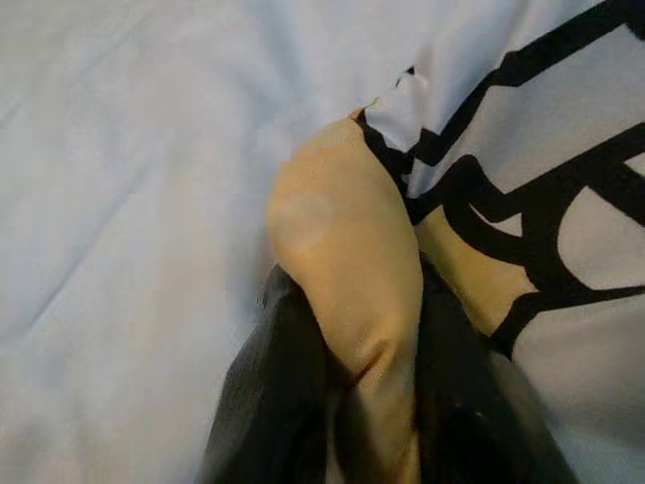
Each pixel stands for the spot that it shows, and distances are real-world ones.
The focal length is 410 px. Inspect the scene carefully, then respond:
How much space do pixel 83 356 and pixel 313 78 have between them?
10.0 centimetres

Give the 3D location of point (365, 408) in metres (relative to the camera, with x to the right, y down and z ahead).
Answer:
(0.007, 0.026, 0.065)

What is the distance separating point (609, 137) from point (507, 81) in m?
0.022

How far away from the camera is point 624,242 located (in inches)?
2.94

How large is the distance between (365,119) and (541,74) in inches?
1.41

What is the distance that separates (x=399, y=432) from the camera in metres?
0.065

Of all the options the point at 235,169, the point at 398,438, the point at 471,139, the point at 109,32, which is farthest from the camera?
the point at 109,32

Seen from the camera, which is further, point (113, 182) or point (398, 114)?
point (113, 182)

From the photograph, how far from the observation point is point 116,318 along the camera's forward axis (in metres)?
0.109

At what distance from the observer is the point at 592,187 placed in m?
0.078

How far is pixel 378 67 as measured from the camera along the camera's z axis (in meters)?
0.103

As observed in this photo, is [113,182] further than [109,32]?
No

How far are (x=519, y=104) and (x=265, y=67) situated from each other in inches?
3.27

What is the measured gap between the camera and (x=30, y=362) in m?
0.115

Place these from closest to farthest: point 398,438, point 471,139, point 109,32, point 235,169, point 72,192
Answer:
point 398,438
point 471,139
point 235,169
point 72,192
point 109,32

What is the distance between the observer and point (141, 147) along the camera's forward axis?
0.135 metres

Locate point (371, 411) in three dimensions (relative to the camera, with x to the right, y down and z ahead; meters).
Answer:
(0.008, 0.027, 0.064)

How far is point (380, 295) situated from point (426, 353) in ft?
0.037

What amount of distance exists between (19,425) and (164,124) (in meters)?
0.094

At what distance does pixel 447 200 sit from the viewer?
0.093 metres

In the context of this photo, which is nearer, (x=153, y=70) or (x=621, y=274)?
(x=621, y=274)

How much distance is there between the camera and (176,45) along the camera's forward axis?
16.0 cm

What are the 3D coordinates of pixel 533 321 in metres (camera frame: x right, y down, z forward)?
(0.042, 0.016, 0.080)
